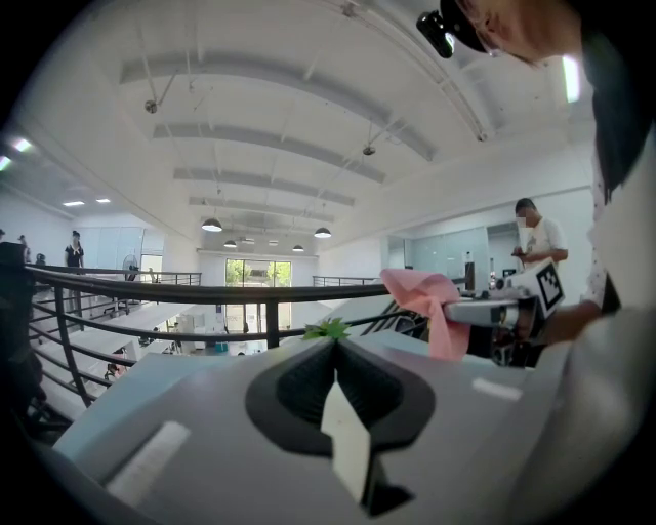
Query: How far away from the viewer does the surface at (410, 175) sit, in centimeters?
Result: About 354.3cm.
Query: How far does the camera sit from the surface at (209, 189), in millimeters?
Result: 4056mm, roughly.
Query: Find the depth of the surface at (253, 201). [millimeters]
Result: Maybe 5293mm.
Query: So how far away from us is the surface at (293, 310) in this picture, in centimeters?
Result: It's about 790.5cm away.
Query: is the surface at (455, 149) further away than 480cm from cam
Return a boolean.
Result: False
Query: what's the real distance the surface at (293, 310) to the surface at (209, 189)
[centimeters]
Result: Just about 665.2cm.
